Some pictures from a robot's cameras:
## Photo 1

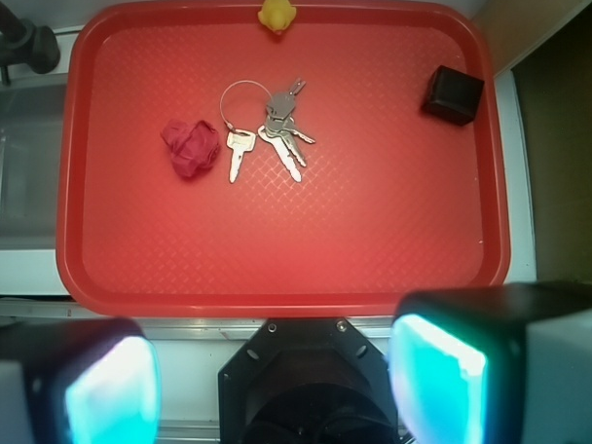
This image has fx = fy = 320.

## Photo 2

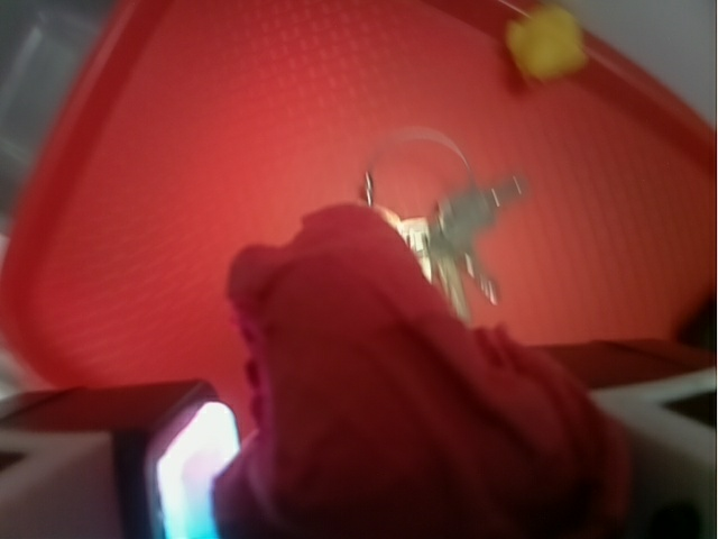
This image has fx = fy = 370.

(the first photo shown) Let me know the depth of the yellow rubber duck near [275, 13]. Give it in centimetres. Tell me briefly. Its depth is about 29.6 centimetres.
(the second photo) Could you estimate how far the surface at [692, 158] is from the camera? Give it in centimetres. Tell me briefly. 19.0 centimetres from the camera.
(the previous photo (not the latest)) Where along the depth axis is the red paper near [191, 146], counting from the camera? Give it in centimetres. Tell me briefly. Depth: 26.5 centimetres.
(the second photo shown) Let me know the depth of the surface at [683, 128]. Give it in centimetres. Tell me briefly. Roughly 18.8 centimetres.
